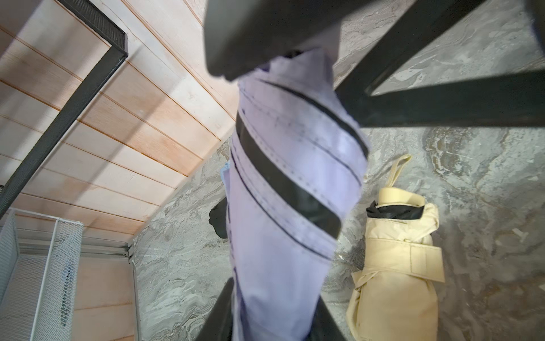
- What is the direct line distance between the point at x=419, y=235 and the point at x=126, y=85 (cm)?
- About 49.4cm.
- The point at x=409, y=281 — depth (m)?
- About 0.185m from the camera.
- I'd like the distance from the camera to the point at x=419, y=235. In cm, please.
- Somewhere near 19.6cm.
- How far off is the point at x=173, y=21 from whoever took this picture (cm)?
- Somewhere near 33.3cm.
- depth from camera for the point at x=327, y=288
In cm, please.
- 26.0cm or so.
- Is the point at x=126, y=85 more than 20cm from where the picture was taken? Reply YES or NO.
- YES
